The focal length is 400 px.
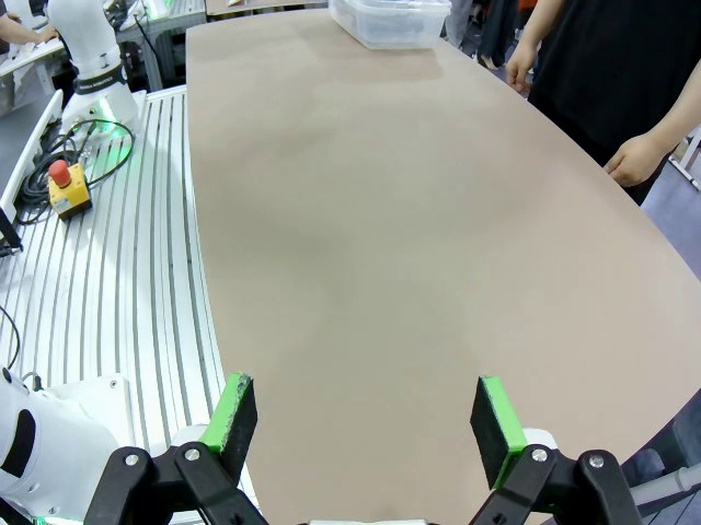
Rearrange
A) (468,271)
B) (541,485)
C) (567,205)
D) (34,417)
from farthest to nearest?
(567,205), (468,271), (34,417), (541,485)

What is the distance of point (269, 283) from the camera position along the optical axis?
36.9cm

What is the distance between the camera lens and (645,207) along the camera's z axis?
196.3 centimetres

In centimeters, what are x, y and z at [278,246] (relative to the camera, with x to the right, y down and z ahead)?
(-7.4, -2.5, 39.8)

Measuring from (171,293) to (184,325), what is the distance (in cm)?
6.0

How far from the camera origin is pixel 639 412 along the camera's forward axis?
0.295 meters

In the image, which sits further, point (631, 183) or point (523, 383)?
point (631, 183)

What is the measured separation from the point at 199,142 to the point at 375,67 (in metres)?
0.377

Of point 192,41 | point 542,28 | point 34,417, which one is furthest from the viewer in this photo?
point 192,41

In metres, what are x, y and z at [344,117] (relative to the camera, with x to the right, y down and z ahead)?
(-0.011, -0.229, 0.559)

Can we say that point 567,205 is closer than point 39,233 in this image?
Yes

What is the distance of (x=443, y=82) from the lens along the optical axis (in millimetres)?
662

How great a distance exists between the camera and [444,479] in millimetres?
265

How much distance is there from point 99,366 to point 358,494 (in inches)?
15.53

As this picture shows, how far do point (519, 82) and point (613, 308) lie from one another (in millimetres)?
637

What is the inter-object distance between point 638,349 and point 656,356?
1.16 inches

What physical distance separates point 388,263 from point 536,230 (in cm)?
19.2

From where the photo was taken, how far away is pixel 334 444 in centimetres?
28.1

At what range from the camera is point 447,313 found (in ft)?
1.176

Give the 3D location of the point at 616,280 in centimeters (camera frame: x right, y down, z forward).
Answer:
(31.2, 1.1, 39.4)

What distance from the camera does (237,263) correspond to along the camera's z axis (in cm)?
38.2

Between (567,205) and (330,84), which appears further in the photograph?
(330,84)

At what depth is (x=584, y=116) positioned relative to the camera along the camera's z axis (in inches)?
26.59
